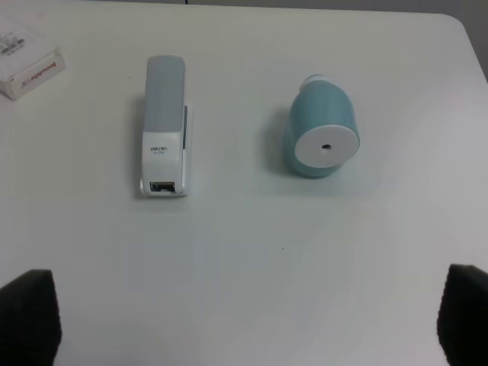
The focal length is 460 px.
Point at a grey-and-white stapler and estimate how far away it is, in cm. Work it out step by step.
Pixel: (165, 136)
Endpoints: (163, 196), (171, 55)
Size in pixels = √((171 - 163)² + (196 - 55)²) = 141 px
Actual size ≈ 14.2 cm
Distance from the camera = focal length · actual size / size in pixels = 460 · 14.2 / 141 = 46.3 cm
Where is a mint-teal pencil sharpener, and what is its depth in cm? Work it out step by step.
Pixel: (322, 136)
Endpoints: (302, 174), (342, 90)
Size in pixels = √((342 - 302)² + (174 - 90)²) = 93 px
Actual size ≈ 9.1 cm
Distance from the camera = focal length · actual size / size in pixels = 460 · 9.1 / 93 = 45.0 cm
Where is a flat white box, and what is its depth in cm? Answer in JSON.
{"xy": [27, 62], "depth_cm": 52.6}
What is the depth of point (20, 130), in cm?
50.3
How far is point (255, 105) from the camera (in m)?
0.536
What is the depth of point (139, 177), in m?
0.469
